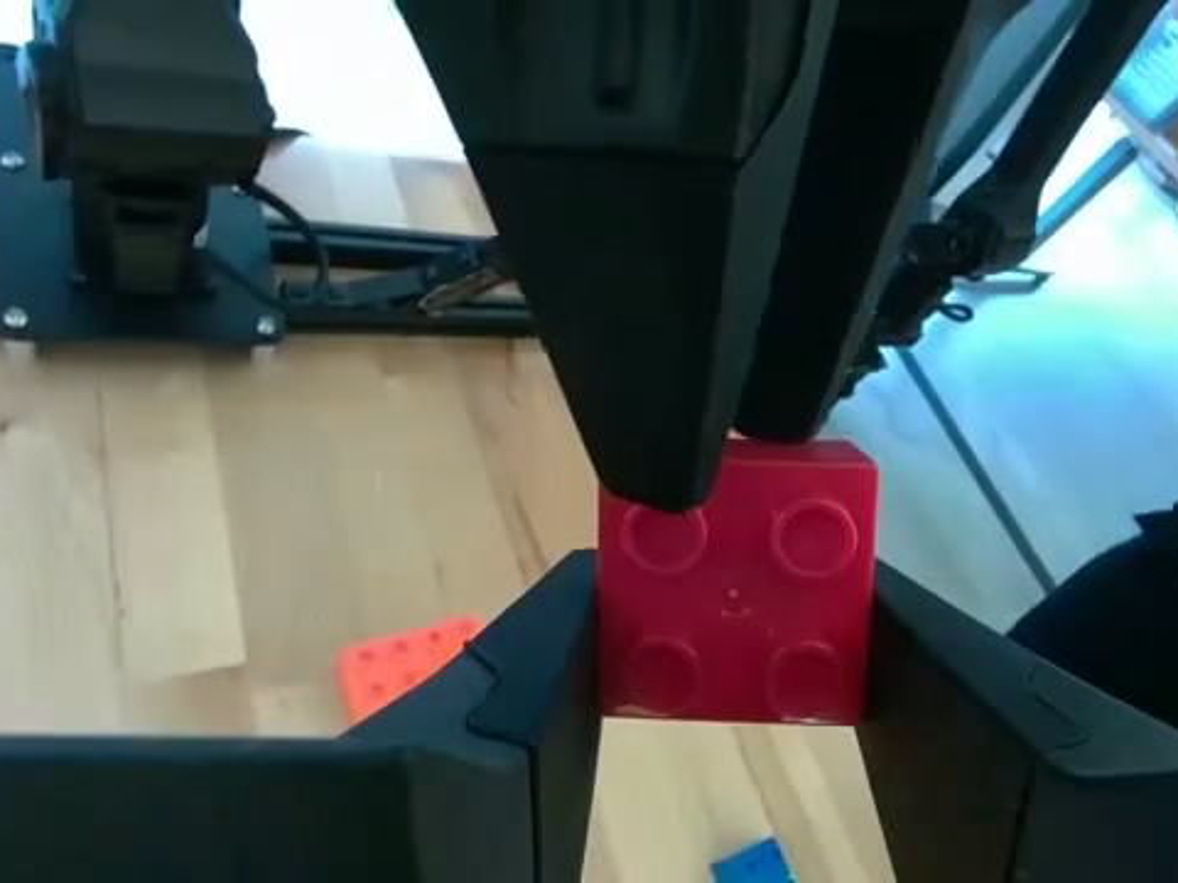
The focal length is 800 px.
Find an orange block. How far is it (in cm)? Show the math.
Location: (388, 663)
Endpoints: (343, 691), (459, 616)
Span in pixels = √((459 − 343)² + (691 − 616)²) = 138 px
Actual span ≈ 6.7 cm
Distance = focal length × actual span ÷ span in pixels = 800 × 6.7 ÷ 138 = 38.8 cm
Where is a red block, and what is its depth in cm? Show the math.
Location: (737, 577)
Endpoints: (732, 719), (740, 439)
Span in pixels = √((740 − 732)² + (719 − 439)²) = 280 px
Actual span ≈ 3.5 cm
Distance = focal length × actual span ÷ span in pixels = 800 × 3.5 ÷ 280 = 10.0 cm
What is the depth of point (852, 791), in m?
0.479
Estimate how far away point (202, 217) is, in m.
0.390
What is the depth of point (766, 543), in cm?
9.4
